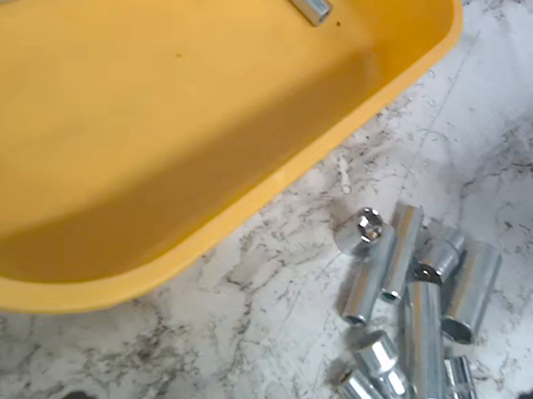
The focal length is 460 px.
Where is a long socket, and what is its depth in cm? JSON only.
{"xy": [360, 393], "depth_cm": 17.7}
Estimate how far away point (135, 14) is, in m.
0.21
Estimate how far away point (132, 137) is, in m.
0.19
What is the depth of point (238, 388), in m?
0.17
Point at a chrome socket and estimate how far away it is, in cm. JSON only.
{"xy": [470, 288], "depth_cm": 21.9}
